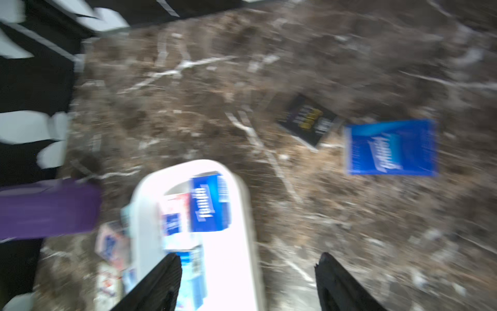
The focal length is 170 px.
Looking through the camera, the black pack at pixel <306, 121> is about 21.8 cm away.
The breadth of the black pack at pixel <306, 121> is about 5.6 cm.
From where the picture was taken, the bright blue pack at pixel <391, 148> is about 17.8 cm away.
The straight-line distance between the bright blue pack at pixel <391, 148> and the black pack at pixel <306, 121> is 9.0 cm.
